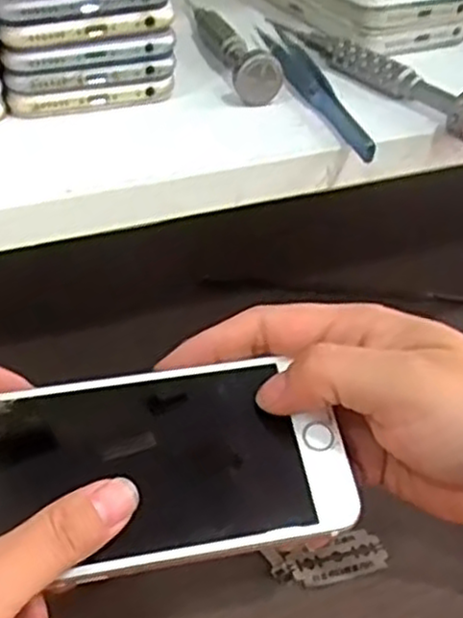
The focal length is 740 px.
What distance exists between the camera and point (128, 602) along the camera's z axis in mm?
276

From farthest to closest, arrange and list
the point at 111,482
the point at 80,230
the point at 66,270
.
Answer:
the point at 66,270, the point at 80,230, the point at 111,482

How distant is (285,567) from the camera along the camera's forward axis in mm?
292

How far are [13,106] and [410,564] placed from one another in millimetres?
238

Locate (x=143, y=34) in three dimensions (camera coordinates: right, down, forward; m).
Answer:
(-0.033, -0.099, 0.294)

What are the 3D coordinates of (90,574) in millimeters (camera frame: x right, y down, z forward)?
(-43, 81, 217)

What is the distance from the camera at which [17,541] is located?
197 mm

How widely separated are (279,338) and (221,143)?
82mm

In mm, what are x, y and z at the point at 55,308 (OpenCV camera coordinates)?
(-99, 0, 420)

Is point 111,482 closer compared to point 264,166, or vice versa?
point 111,482

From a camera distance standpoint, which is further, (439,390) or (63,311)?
(63,311)

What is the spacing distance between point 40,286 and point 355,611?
244 millimetres

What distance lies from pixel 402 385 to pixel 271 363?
0.178ft

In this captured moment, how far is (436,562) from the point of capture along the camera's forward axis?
0.299 meters

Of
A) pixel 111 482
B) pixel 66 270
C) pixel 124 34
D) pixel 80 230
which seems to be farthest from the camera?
pixel 66 270

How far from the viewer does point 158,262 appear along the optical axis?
1.463ft

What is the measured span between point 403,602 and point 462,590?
0.087 feet

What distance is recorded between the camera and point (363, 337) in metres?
0.248

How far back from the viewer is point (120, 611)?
272 millimetres

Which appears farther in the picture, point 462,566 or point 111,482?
point 462,566

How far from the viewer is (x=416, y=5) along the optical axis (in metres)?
0.357

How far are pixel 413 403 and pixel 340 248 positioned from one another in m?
0.283

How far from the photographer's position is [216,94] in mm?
319
